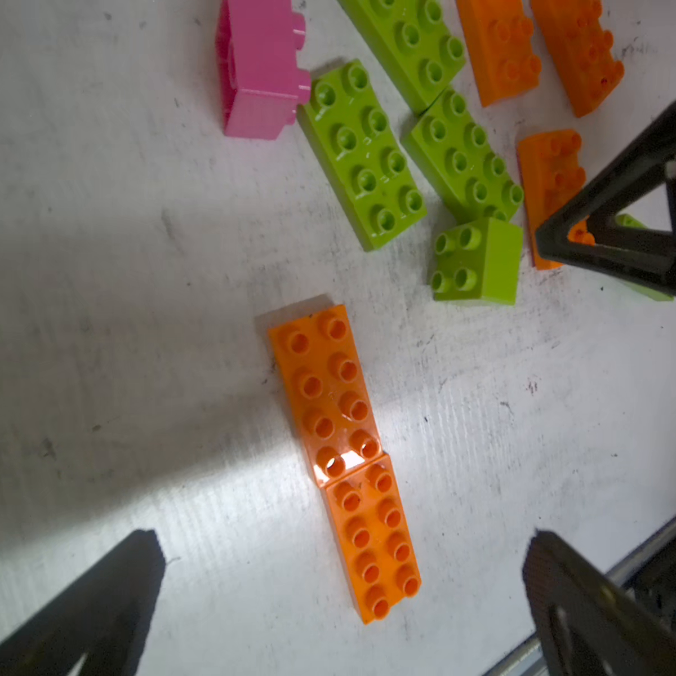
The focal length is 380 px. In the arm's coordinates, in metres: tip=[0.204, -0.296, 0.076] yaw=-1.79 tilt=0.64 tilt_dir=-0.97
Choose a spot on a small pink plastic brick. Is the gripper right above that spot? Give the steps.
Small pink plastic brick: pixel (261, 29)
Spot straight below the gripper: (273, 470)
Error right in the image ≈ -0.013 m
Error up in the image ≈ 0.135 m
Image right, in the arm's axes = (cos(yaw), sin(yaw)) = (cos(-1.79), sin(-1.79)) = (-0.217, -0.976)
Image up, in the arm's axes = (-sin(yaw), cos(yaw)) = (0.976, -0.217)
Move = error right × image right + error up × image up = -0.013 × (-0.217, -0.976) + 0.135 × (0.976, -0.217) = (0.135, -0.017) m
Goal = tip + move = (0.204, -0.296) + (0.135, -0.017) = (0.339, -0.313) m
Distance to move = √(0.135² + (-0.017)²) = 0.136 m
Lined up (within 0.02 m)? 0.136 ≥ 0.02, so no
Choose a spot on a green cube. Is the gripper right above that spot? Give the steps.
Green cube: pixel (479, 249)
Spot straight below the gripper: (273, 470)
Error right in the image ≈ 0.077 m
Error up in the image ≈ 0.083 m
Image right, in the arm's axes = (cos(yaw), sin(yaw)) = (cos(-1.79), sin(-1.79)) = (-0.217, -0.976)
Image up, in the arm's axes = (-sin(yaw), cos(yaw)) = (0.976, -0.217)
Move = error right × image right + error up × image up = 0.077 × (-0.217, -0.976) + 0.083 × (0.976, -0.217) = (0.064, -0.093) m
Goal = tip + move = (0.204, -0.296) + (0.064, -0.093) = (0.268, -0.389) m
Distance to move = √(0.064² + (-0.093)²) = 0.113 m
Lined up (within 0.02 m)? 0.113 ≥ 0.02, so no
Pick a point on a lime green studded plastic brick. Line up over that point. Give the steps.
Lime green studded plastic brick: pixel (449, 149)
Spot straight below the gripper: (273, 470)
Error right in the image ≈ 0.075 m
Error up in the image ≈ 0.126 m
Image right, in the arm's axes = (cos(yaw), sin(yaw)) = (cos(-1.79), sin(-1.79)) = (-0.217, -0.976)
Image up, in the arm's axes = (-sin(yaw), cos(yaw)) = (0.976, -0.217)
Move = error right × image right + error up × image up = 0.075 × (-0.217, -0.976) + 0.126 × (0.976, -0.217) = (0.107, -0.101) m
Goal = tip + move = (0.204, -0.296) + (0.107, -0.101) = (0.311, -0.397) m
Distance to move = √(0.107² + (-0.101)²) = 0.147 m
Lined up already (within 0.02 m)? 0.147 ≥ 0.02, so no
